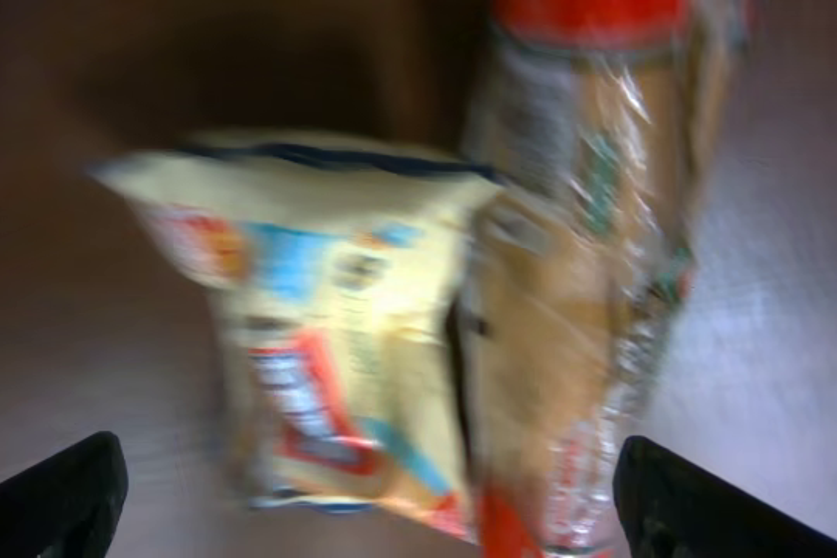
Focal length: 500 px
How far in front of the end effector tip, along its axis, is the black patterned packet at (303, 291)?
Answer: I can't spot any black patterned packet.
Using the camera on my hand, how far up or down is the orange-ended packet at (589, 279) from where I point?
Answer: To line the gripper up with the orange-ended packet at (589, 279) in its own frame, it must move 13 mm up.
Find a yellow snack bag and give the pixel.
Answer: (326, 310)
